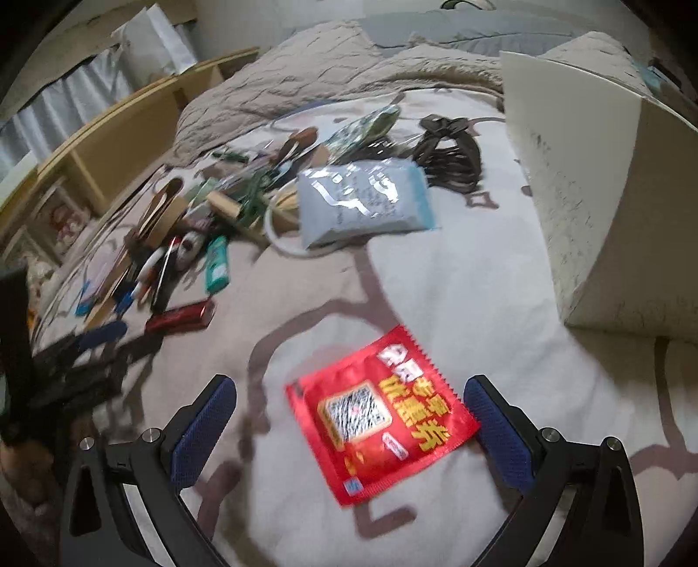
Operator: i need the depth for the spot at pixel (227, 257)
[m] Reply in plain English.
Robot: The spot at pixel (227, 257) is at a depth of 0.219 meters.
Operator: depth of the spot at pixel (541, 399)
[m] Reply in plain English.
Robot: The distance from the camera to the spot at pixel (541, 399) is 0.090 meters.
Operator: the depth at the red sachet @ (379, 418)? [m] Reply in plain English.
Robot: The range from the camera to the red sachet @ (379, 418) is 0.105 meters.
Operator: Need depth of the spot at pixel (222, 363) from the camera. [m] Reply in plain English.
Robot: From the lens, the spot at pixel (222, 363) is about 0.145 meters away.
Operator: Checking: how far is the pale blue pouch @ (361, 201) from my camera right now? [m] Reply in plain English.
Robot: The scene depth at the pale blue pouch @ (361, 201) is 0.179 meters.
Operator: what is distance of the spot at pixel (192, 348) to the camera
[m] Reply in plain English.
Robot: The scene depth at the spot at pixel (192, 348) is 0.160 meters.
